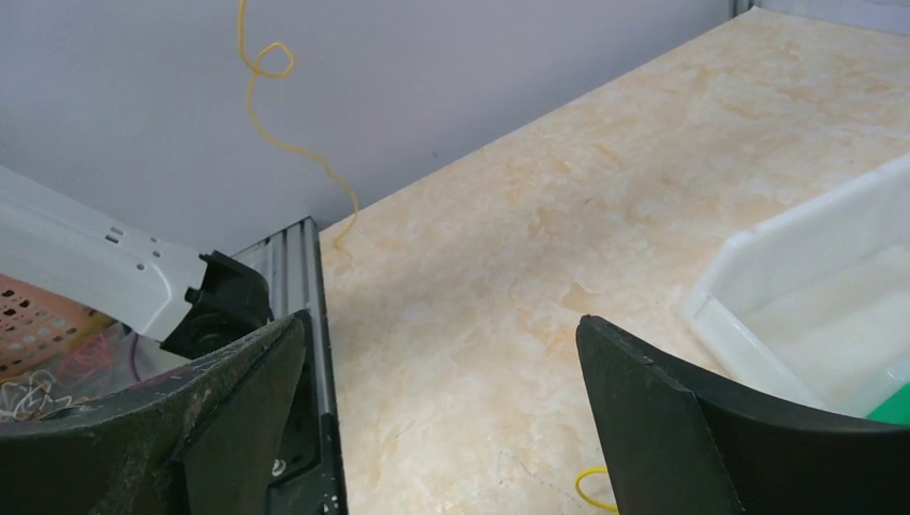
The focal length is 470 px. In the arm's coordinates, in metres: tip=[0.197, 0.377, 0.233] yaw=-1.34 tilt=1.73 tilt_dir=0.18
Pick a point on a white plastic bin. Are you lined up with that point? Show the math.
White plastic bin: pixel (794, 310)
Going straight down, the gripper lands: below the picture
Error right in the picture: about 0.191 m
Error up in the picture: about 0.129 m
Picture right, in the arm's axes = (cos(yaw), sin(yaw)) = (cos(-1.34), sin(-1.34)) = (0.229, -0.973)
Picture up, in the arm's axes = (-sin(yaw), cos(yaw)) = (0.973, 0.229)
Move = error right * picture right + error up * picture up = 0.191 * (0.229, -0.973) + 0.129 * (0.973, 0.229) = (0.169, -0.156) m
Goal = tip + move = (0.197, 0.377) + (0.169, -0.156) = (0.366, 0.221) m
Distance to move = sqrt(0.169^2 + (-0.156)^2) = 0.230 m
Lined up (within 0.02 m)? 0.230 >= 0.02, so no
